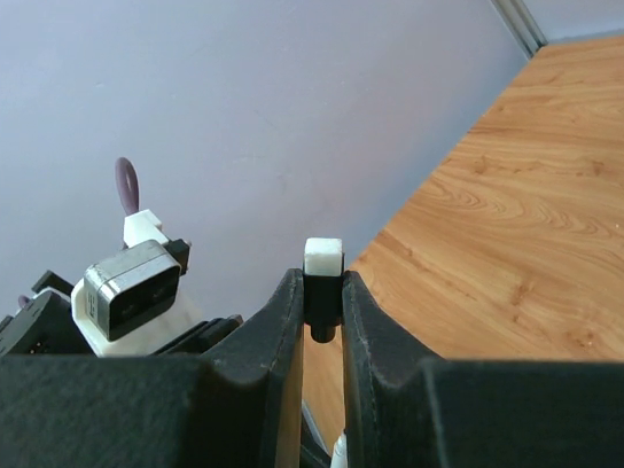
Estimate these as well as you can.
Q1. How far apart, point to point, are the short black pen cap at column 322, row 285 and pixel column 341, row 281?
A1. 0.6cm

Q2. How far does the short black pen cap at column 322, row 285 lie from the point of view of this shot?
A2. 13.8cm

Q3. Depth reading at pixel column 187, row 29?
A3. 65.3cm

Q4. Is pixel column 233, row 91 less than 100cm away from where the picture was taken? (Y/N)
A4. Y

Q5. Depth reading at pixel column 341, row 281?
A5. 13.8cm

